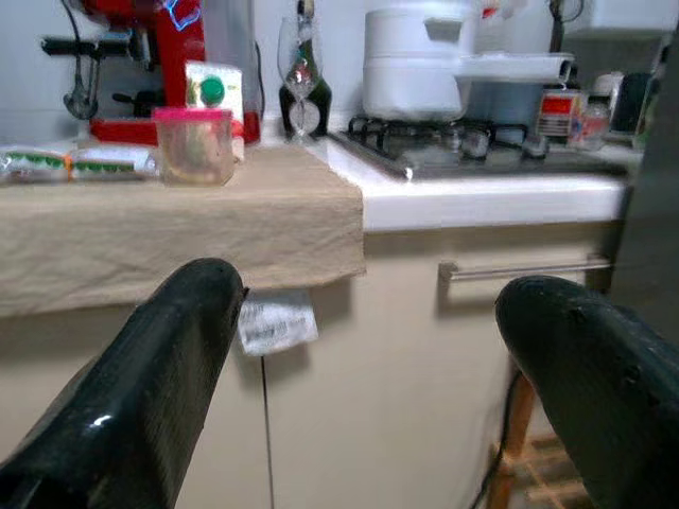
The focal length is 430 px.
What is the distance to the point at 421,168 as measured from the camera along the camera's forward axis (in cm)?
45.8

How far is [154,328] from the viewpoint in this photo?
2.68 inches

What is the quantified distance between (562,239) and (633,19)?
71.4 cm

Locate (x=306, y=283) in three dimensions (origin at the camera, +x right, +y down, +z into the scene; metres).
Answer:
(-0.029, 0.030, 0.394)

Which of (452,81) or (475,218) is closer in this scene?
(475,218)

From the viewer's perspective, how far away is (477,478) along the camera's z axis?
0.59m

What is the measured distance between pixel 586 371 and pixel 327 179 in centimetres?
37.7

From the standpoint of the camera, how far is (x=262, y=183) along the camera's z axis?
40.7 centimetres

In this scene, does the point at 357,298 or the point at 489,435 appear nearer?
the point at 357,298

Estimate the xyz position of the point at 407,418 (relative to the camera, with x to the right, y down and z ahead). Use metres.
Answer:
(0.086, 0.205, 0.526)

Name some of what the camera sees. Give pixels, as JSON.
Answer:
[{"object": "wine glass", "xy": [299, 63]}]

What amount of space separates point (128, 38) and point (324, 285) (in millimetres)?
527

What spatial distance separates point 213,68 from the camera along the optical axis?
1.736 ft

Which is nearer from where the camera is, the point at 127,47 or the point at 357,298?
the point at 357,298

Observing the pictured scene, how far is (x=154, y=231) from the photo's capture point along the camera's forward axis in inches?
14.06

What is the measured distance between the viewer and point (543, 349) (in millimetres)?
86

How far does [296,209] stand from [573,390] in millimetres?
316

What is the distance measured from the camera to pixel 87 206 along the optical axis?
13.55 inches
